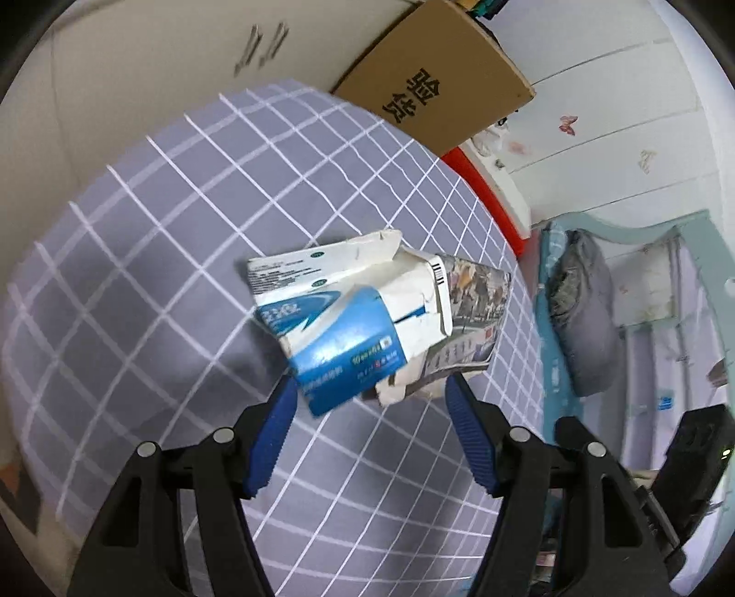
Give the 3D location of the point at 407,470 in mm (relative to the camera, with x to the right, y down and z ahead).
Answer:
(29, 130, 196)

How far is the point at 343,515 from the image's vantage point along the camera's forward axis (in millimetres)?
157

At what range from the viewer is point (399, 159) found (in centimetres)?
25.9

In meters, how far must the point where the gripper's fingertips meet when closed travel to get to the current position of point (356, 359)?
0.014

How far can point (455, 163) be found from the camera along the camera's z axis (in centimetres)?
116.4

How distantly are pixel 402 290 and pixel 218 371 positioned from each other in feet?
0.365

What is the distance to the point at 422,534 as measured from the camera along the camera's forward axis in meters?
0.191

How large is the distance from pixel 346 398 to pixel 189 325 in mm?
93

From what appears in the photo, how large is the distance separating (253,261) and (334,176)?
10.9cm

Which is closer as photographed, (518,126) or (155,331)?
(155,331)

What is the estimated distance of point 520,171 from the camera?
133.8 cm

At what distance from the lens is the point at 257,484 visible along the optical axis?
2.47 inches

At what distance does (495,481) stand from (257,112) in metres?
0.260

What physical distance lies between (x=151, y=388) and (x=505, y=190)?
153.1cm

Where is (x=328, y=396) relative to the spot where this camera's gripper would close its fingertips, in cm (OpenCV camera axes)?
(-2.0, 0.9, 0.3)

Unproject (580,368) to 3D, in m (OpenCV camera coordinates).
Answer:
(1.186, 0.347, 1.238)

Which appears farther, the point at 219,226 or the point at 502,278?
the point at 502,278

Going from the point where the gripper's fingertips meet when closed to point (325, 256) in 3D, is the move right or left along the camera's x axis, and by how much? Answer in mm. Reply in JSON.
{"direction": "left", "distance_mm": 24}

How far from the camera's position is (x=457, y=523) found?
0.219 meters

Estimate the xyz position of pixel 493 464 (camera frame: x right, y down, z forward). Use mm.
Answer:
(34, 44, 64)

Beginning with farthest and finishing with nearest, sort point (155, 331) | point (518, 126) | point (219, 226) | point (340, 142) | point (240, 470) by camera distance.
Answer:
point (518, 126) → point (340, 142) → point (219, 226) → point (155, 331) → point (240, 470)

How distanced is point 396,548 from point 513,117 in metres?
1.697

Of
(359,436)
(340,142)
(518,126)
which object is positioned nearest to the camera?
(359,436)

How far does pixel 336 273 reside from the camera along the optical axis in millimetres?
162

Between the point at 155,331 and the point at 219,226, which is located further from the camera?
the point at 219,226

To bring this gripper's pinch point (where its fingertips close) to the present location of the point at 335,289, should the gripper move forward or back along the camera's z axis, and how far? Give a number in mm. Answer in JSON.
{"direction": "forward", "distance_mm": 24}

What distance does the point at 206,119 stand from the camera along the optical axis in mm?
146
